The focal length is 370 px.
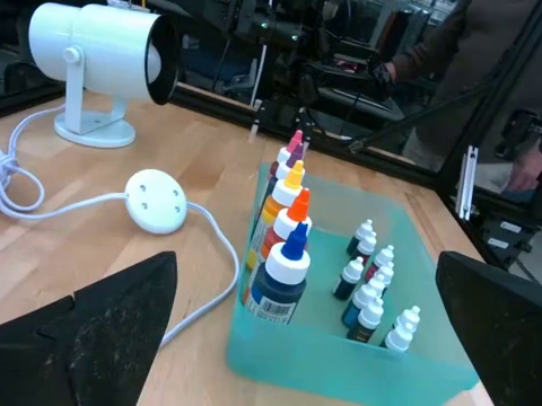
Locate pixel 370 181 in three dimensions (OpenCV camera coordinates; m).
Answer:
(0.195, -0.043, 0.712)

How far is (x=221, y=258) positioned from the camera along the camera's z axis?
36.4 cm

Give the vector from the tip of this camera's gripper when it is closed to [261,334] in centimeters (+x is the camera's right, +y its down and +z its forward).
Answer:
(-1.8, 6.4, 12.4)

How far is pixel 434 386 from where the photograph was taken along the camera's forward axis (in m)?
0.250

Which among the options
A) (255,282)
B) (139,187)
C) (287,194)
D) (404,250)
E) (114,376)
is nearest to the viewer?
(114,376)

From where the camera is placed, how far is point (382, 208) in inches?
17.72

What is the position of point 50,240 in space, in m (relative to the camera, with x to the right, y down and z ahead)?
(-0.190, 0.033, 0.315)

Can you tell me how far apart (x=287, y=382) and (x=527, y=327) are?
21.7 centimetres

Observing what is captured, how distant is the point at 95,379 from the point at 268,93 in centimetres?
77.7

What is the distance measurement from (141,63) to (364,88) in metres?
0.549

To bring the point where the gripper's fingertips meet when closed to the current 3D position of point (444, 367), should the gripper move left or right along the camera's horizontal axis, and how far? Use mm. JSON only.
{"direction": "right", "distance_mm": 102}

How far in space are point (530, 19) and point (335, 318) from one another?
667mm

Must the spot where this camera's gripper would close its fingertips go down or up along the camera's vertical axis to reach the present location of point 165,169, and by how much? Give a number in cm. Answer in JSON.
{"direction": "up", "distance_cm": 6.5}

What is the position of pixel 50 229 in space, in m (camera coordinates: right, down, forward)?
(-0.197, 0.024, 0.327)

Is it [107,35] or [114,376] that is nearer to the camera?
[114,376]

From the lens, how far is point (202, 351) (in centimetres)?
26.6

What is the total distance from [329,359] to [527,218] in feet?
2.143

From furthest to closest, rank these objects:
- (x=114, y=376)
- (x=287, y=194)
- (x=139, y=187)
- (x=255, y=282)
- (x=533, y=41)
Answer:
(x=533, y=41), (x=139, y=187), (x=287, y=194), (x=255, y=282), (x=114, y=376)

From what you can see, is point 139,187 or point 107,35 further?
point 107,35

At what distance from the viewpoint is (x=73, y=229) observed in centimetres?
33.6

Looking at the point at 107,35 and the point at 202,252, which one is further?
the point at 107,35

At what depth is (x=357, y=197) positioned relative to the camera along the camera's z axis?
17.69 inches

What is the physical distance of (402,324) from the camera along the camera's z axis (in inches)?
11.50

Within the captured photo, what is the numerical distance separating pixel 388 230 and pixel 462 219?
1.002 ft

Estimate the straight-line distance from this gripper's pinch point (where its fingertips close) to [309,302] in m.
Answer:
0.249

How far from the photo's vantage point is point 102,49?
0.418 metres

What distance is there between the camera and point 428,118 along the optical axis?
2.458 ft
